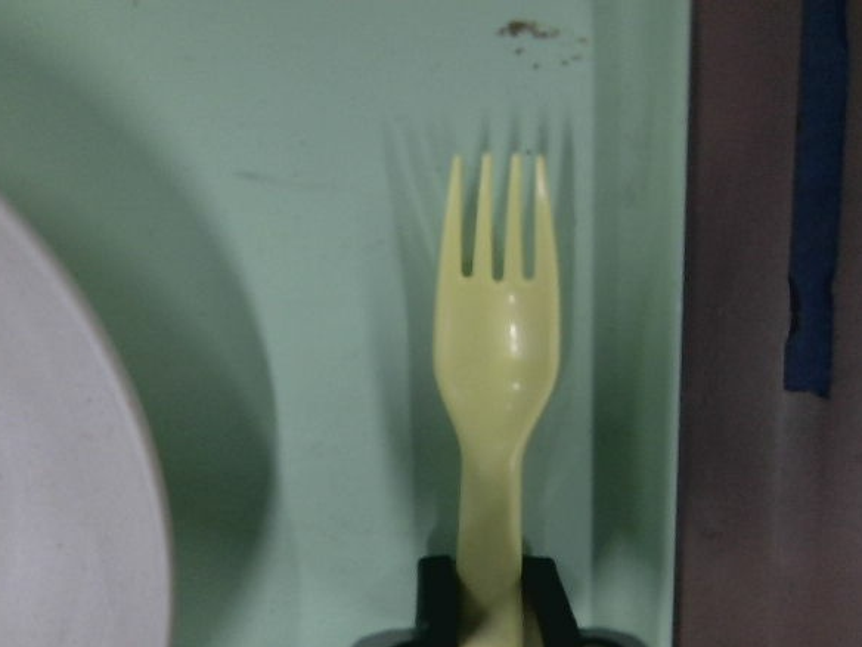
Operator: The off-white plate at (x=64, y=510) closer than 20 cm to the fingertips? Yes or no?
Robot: yes
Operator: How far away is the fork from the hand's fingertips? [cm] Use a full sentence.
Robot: The fork is located 7 cm from the end effector's fingertips.
